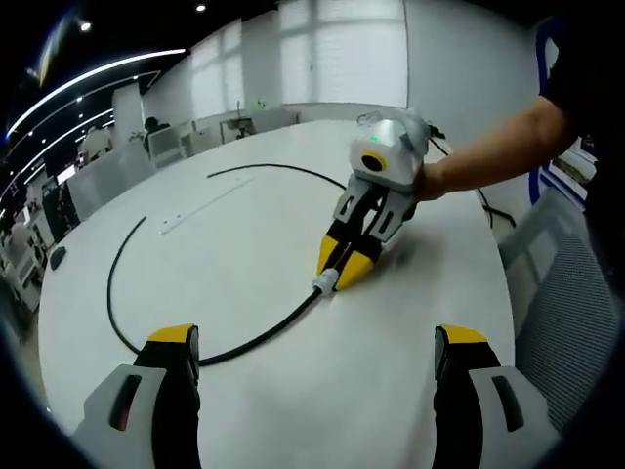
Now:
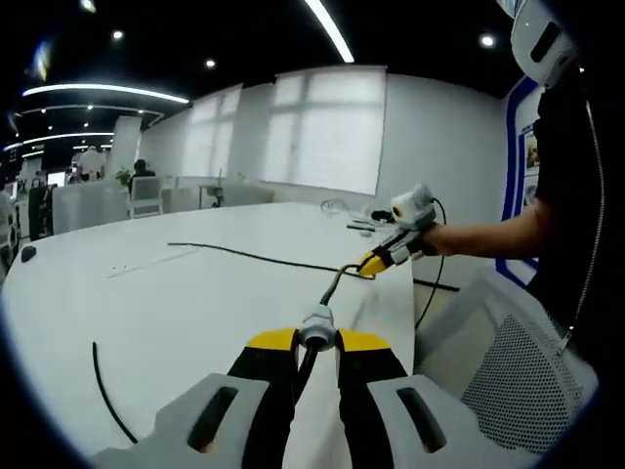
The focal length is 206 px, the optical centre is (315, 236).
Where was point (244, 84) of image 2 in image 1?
[243, 18]
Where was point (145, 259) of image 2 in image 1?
[199, 201]
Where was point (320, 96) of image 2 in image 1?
[332, 13]
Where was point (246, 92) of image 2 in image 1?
[247, 24]
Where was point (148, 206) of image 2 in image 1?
[170, 157]
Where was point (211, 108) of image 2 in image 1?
[212, 49]
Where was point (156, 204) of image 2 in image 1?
[178, 152]
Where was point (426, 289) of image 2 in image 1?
hidden
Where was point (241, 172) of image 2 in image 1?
[261, 100]
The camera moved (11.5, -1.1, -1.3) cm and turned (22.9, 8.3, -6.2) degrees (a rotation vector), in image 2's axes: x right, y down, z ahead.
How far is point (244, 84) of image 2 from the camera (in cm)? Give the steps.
Match in image 1: (243, 18)
Lens distortion: too large to triangulate
Depth ≈ 263.4 cm
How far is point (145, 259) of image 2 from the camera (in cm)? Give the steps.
Match in image 1: (199, 201)
Lens distortion: too large to triangulate
Depth ≈ 39.9 cm
